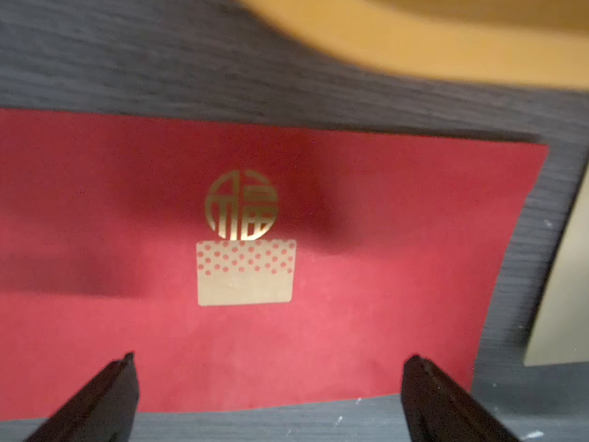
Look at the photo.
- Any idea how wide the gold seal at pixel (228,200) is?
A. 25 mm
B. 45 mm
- A. 25 mm
